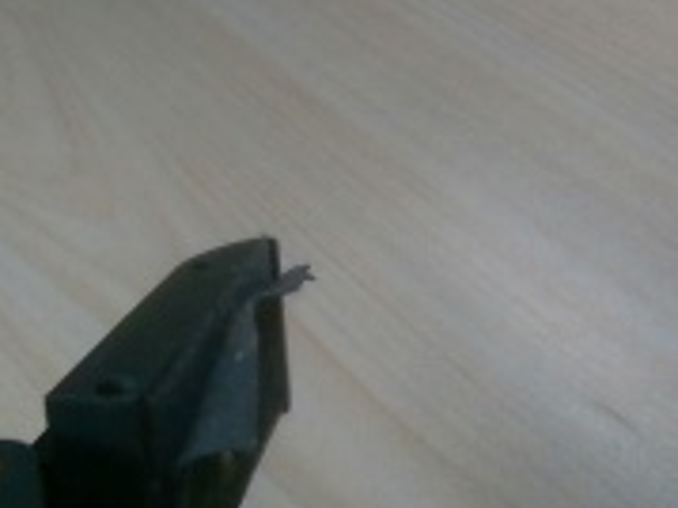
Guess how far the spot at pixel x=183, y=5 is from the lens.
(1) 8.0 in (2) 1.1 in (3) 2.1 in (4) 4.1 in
1
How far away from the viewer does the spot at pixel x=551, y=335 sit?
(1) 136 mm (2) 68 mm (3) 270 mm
1
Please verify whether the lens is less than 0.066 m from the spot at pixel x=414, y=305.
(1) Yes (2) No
2
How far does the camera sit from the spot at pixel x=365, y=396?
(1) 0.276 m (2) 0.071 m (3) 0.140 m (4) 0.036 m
3
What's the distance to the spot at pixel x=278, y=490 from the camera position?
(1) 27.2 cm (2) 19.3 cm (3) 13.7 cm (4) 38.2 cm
3
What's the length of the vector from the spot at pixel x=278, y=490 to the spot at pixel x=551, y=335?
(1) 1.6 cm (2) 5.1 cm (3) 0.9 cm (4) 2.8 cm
2
